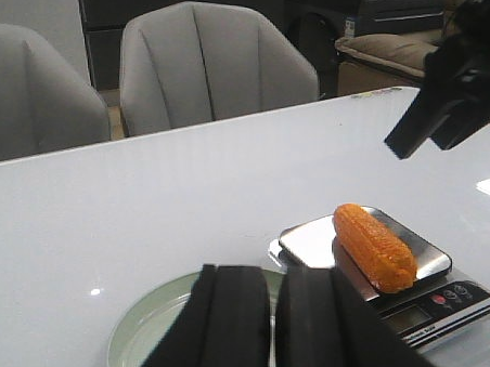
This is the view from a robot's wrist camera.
1. Before I do anything, I need to know how wide the corn is.
(A) 9.1 centimeters
(B) 17.8 centimeters
(C) 4.6 centimeters
(D) 2.4 centimeters
(C) 4.6 centimeters
2. So how far away from us is the scale in this picture?
(A) 49.4 centimeters
(B) 88.4 centimeters
(A) 49.4 centimeters
3. Where along the depth axis is the corn, counting from the camera?
(A) 86.5 centimeters
(B) 47.3 centimeters
(B) 47.3 centimeters
